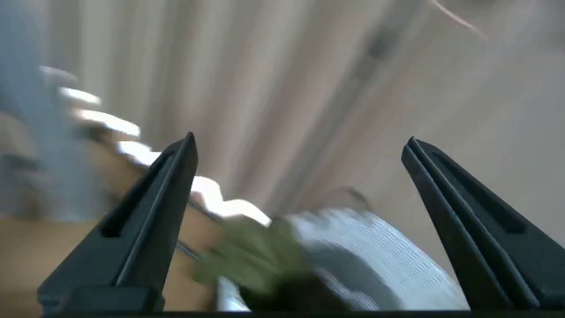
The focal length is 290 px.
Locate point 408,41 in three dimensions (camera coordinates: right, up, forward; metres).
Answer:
(0.277, 0.257, 0.618)

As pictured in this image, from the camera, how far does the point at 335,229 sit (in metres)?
0.699

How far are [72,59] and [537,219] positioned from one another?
1575 millimetres

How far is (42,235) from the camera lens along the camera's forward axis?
80.5 cm

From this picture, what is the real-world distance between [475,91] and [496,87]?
0.121 feet

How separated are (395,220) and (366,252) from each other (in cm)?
13.7

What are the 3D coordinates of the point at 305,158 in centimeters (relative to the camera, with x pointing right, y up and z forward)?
(7.8, 0.2, 89.4)

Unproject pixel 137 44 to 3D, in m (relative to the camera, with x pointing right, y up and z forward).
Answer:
(-0.495, 0.395, 0.977)

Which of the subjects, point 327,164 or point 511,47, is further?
point 327,164

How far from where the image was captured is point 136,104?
108.6cm

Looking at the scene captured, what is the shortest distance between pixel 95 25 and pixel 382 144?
101.0cm

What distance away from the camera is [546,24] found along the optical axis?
0.506 meters

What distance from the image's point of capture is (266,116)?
843 millimetres

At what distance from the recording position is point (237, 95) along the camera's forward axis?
88.4cm

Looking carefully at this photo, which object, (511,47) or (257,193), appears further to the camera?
(257,193)

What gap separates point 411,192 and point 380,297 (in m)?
0.309

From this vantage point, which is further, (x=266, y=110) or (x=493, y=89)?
(x=266, y=110)

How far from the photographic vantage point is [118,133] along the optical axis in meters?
1.158

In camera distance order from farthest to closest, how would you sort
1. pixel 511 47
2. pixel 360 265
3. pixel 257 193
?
pixel 257 193, pixel 360 265, pixel 511 47

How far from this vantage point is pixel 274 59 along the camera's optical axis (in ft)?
2.439

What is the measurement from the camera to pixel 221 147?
40.33 inches

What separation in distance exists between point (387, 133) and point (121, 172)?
0.920m

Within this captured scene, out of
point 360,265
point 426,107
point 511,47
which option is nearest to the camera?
point 511,47
